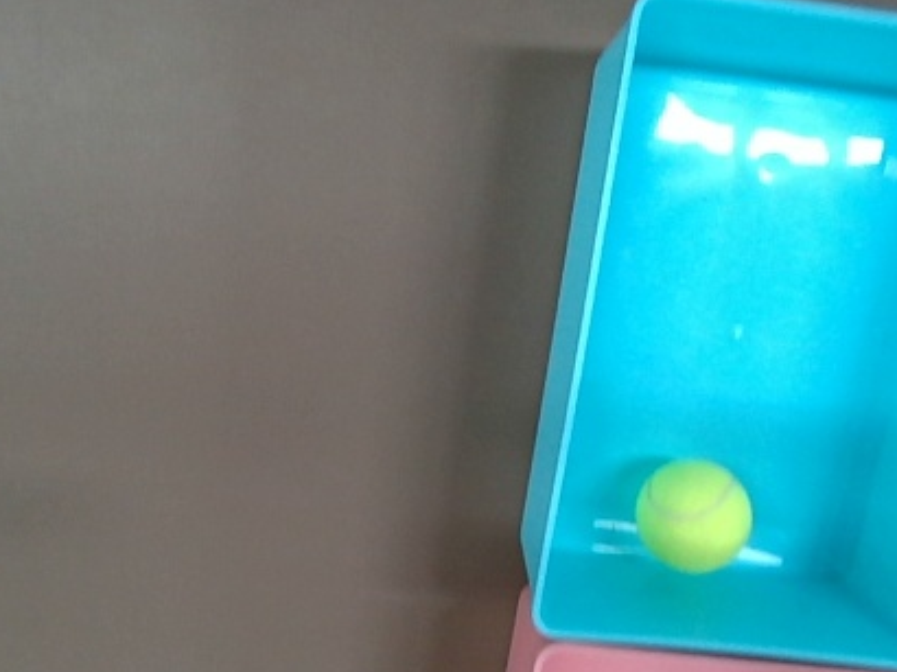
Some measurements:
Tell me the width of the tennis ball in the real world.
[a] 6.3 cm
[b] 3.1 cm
a
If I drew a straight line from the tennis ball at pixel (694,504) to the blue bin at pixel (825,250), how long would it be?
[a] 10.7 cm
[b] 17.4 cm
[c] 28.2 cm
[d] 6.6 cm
b
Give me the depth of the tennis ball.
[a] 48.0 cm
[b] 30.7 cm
a
